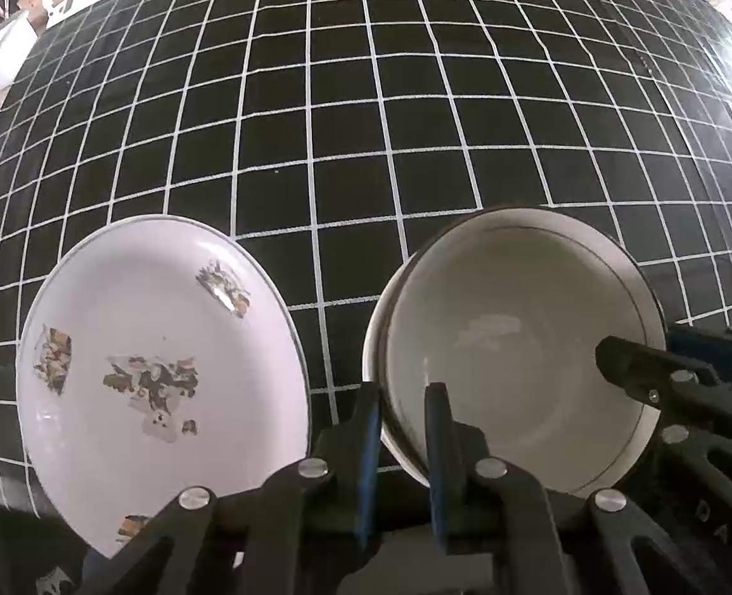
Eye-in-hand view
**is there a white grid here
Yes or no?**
yes

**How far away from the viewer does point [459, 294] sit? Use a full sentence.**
The distance between the lens and point [459, 294] is 13.4 centimetres.

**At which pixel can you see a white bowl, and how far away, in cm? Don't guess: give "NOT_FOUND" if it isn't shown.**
[513, 348], 13.6 centimetres

